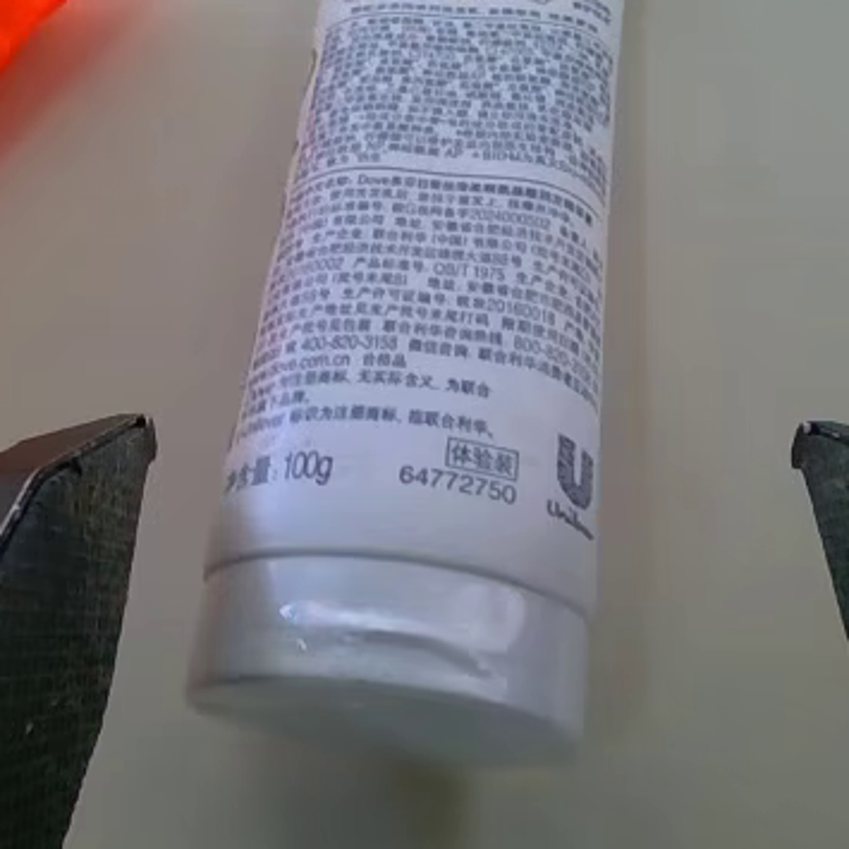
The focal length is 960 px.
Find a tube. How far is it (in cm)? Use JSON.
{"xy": [405, 551], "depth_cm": 9.6}
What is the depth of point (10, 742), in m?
0.065
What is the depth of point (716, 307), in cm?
14.3
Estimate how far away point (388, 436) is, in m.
0.103
